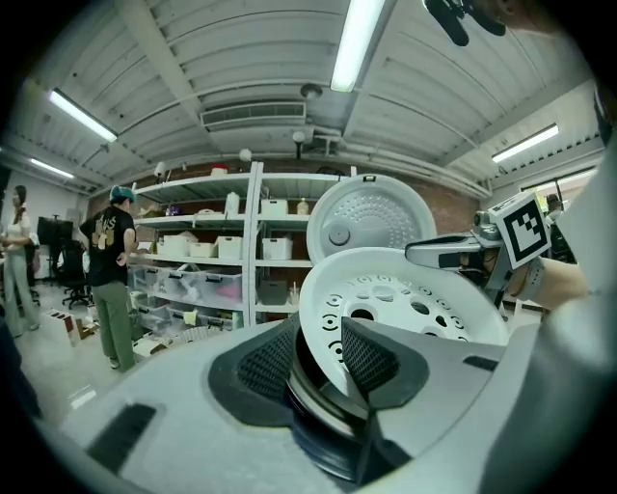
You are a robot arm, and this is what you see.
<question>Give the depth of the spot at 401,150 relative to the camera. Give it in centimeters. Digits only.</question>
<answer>199.9</answer>
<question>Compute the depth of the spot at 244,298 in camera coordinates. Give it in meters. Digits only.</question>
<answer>1.208</answer>
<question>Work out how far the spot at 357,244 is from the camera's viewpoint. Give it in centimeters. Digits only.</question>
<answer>28.7</answer>
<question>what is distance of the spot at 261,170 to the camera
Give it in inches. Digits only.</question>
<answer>50.9</answer>
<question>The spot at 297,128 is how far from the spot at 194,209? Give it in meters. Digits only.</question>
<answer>1.792</answer>
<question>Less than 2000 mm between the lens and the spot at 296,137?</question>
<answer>Yep.</answer>
